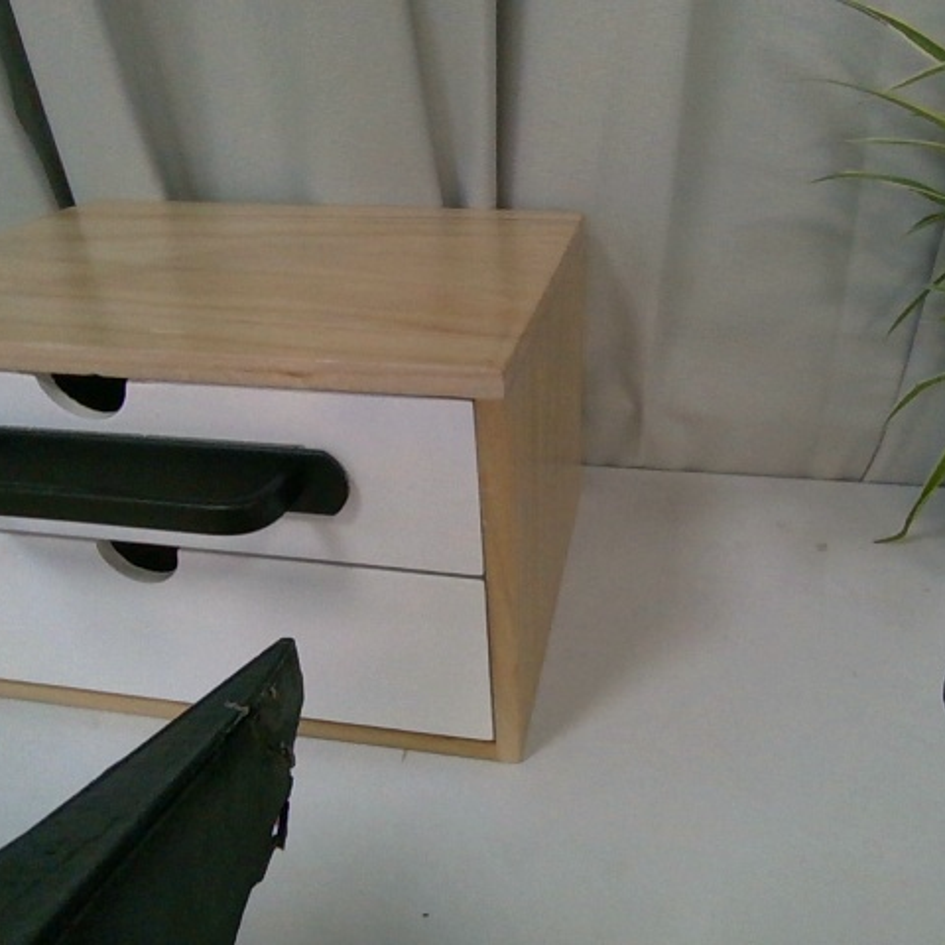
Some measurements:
- Say how far the tool tip is from the drawer seen at (x=408, y=443). Measure in centimeters.
= 20.6
